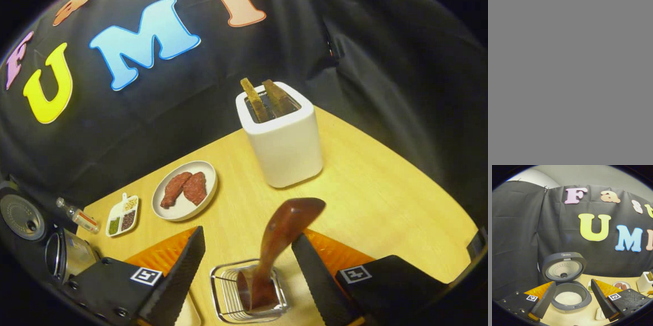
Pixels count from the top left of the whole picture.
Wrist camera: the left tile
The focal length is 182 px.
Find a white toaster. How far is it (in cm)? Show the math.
Position in the image: (284, 139)
Edges: (250, 144), (316, 121)
Span in pixels = √((316 - 250)² + (144 - 121)²) = 70 px
Real span ≈ 11.3 cm
Distance from the camera = focal length · real span / span in pixels = 182 · 11.3 / 70 = 29.4 cm
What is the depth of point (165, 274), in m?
0.068
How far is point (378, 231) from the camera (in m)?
0.206
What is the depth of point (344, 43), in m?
0.528
